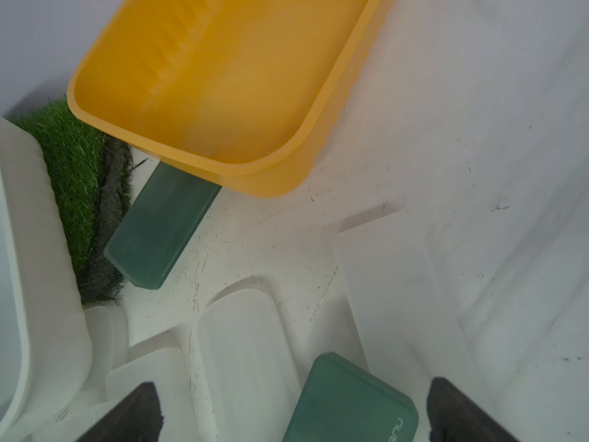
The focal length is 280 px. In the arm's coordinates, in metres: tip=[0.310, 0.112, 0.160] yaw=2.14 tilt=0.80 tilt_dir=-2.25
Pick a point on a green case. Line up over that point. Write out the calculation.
Green case: at (349, 438)
Spot straight below the gripper: (338, 360)
Offset right in the image ≈ 0.004 m
Offset up in the image ≈ -0.042 m
Image right, in the arm's axes = (cos(yaw), sin(yaw)) = (cos(2.14), sin(2.14)) = (-0.539, 0.842)
Image up, in the arm's axes = (-sin(yaw), cos(yaw)) = (-0.842, -0.539)
Move = offset right * image right + offset up * image up = 0.004 * (-0.539, 0.842) + (-0.042) * (-0.842, -0.539) = (0.033, 0.026) m
Target = tip + move = (0.310, 0.112) + (0.033, 0.026) = (0.343, 0.138) m
Length of the move = sqrt(0.033^2 + 0.026^2) = 0.042 m
Lined up to begin with (within 0.02 m)? 0.042 >= 0.02, so no
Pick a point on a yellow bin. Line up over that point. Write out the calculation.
Yellow bin: at (215, 77)
Spot straight below the gripper: (338, 360)
Offset right in the image ≈ -0.139 m
Offset up in the image ≈ 0.281 m
Image right, in the arm's axes = (cos(yaw), sin(yaw)) = (cos(2.14), sin(2.14)) = (-0.539, 0.842)
Image up, in the arm's axes = (-sin(yaw), cos(yaw)) = (-0.842, -0.539)
Move = offset right * image right + offset up * image up = -0.139 * (-0.539, 0.842) + 0.281 * (-0.842, -0.539) = (-0.162, -0.268) m
Target = tip + move = (0.310, 0.112) + (-0.162, -0.268) = (0.148, -0.156) m
Length of the move = sqrt((-0.162)^2 + (-0.268)^2) = 0.313 m
Lined up to begin with (within 0.02 m)? 0.313 >= 0.02, so no
